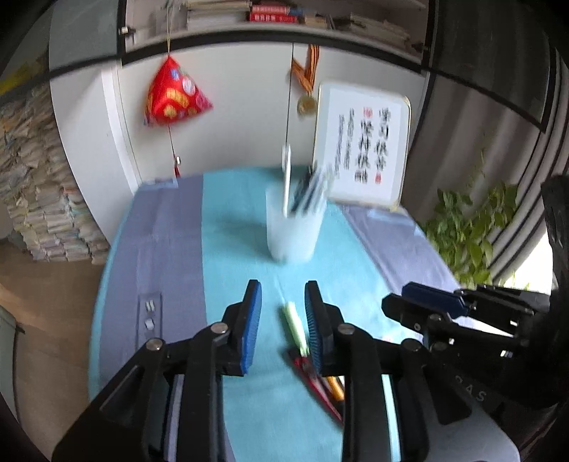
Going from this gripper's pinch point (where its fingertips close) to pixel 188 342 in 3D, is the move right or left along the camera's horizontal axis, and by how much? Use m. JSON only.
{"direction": "left", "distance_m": 0.038}

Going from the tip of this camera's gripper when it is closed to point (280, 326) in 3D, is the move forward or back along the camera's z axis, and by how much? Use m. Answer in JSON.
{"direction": "forward", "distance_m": 0.110}

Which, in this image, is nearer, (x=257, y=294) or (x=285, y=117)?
(x=257, y=294)

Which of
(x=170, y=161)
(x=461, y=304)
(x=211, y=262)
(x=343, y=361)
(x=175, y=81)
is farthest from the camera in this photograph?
(x=170, y=161)

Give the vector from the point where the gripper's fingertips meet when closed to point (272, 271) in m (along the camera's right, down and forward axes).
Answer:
(-0.018, 0.020, 0.166)

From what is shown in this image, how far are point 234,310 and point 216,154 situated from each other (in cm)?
64.2

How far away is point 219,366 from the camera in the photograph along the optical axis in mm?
64

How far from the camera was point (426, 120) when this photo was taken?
67.9 centimetres

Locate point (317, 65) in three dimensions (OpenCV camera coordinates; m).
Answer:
(0.093, -0.487, 0.496)

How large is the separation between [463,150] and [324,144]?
1.940ft

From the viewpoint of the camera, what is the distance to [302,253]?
0.297 m

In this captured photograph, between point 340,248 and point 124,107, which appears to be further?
point 124,107

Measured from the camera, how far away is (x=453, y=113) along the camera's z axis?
0.532 metres

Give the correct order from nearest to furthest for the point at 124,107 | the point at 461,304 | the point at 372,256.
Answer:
the point at 461,304, the point at 372,256, the point at 124,107

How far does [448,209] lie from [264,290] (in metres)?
0.531

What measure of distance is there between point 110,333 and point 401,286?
41.8 centimetres

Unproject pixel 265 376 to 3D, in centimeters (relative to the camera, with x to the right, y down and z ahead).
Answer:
(-2.2, 15.5, 19.6)

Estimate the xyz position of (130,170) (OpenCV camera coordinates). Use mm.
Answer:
(-513, -202, 565)

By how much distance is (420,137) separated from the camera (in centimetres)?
74.2

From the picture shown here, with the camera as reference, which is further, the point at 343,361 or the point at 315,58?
the point at 315,58

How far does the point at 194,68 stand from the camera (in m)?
0.427

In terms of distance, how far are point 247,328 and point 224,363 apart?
19 millimetres

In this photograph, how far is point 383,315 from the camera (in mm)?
254

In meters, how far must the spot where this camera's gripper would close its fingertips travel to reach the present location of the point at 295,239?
0.142

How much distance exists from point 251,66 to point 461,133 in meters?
0.730

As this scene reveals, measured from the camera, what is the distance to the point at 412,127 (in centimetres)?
69.7

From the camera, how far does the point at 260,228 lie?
354mm
